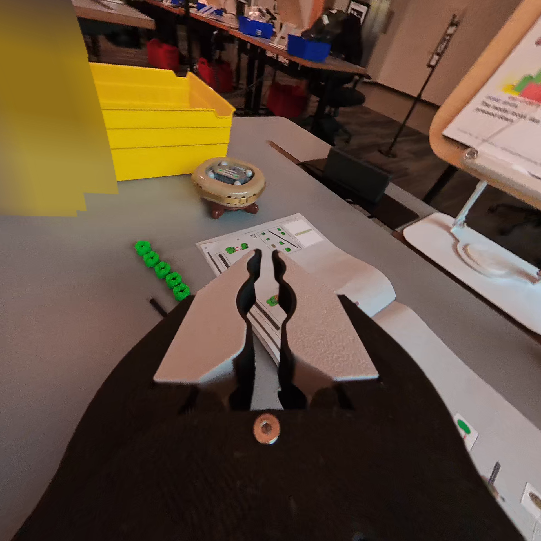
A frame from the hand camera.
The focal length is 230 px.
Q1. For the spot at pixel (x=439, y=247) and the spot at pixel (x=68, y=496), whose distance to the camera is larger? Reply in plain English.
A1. Depth comparison of the spot at pixel (x=439, y=247) and the spot at pixel (x=68, y=496): the farther is the spot at pixel (x=439, y=247).

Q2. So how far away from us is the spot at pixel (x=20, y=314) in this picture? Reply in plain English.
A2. The spot at pixel (x=20, y=314) lies at roughly 0.20 m from the camera.

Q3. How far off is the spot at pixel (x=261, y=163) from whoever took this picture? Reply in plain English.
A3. The z-distance from the camera to the spot at pixel (x=261, y=163) is 0.47 m.

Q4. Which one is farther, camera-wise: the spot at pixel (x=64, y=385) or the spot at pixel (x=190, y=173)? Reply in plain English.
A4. Checking the spot at pixel (x=64, y=385) against the spot at pixel (x=190, y=173), the farther from the camera turns out to be the spot at pixel (x=190, y=173).

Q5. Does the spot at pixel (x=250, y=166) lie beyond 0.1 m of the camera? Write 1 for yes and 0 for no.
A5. 1

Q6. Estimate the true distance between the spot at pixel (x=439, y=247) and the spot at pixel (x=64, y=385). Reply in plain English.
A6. The vector from the spot at pixel (x=439, y=247) to the spot at pixel (x=64, y=385) has a length of 0.50 m.

